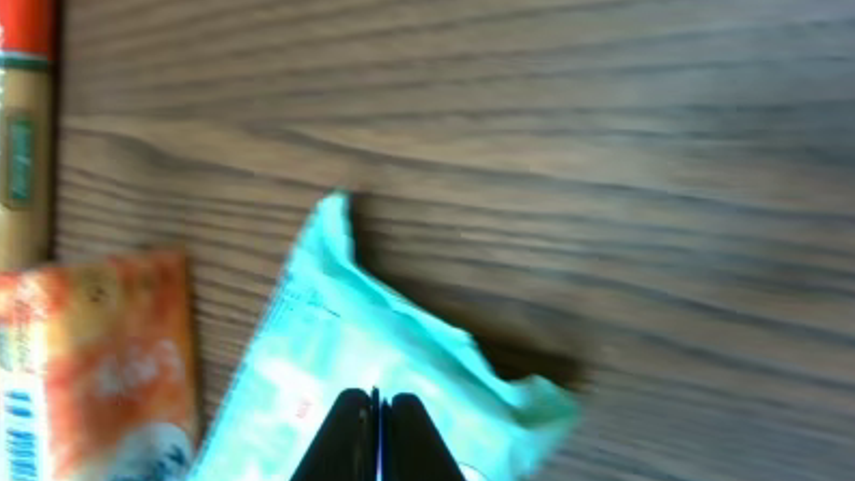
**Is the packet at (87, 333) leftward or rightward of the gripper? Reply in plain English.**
I'd say left.

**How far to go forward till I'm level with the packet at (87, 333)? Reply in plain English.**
Estimated 7.5 cm.

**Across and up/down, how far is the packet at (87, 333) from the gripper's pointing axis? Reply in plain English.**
You'd move 7.8 cm to the left and 4.3 cm down.

